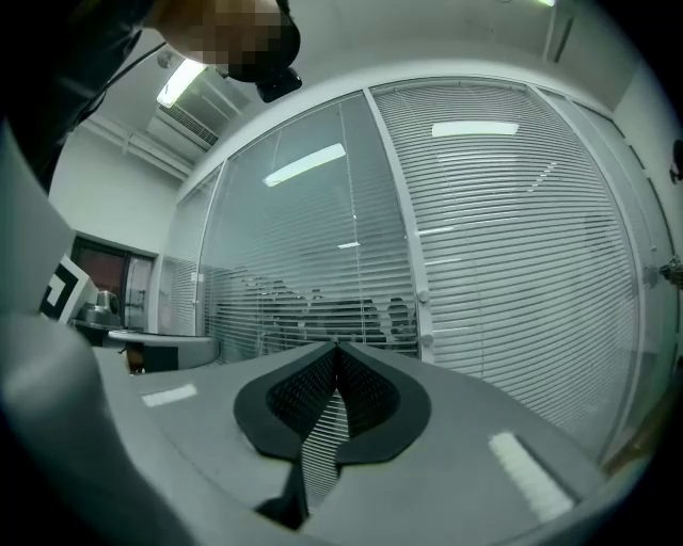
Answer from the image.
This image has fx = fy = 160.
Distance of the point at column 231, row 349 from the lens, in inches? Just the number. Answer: 24.4
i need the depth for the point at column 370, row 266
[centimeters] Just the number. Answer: 47.6
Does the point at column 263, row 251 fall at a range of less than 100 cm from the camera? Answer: yes
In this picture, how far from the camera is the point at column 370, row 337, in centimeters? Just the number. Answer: 43.6
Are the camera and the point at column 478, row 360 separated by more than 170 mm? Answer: yes
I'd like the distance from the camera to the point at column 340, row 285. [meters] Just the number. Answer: 0.497
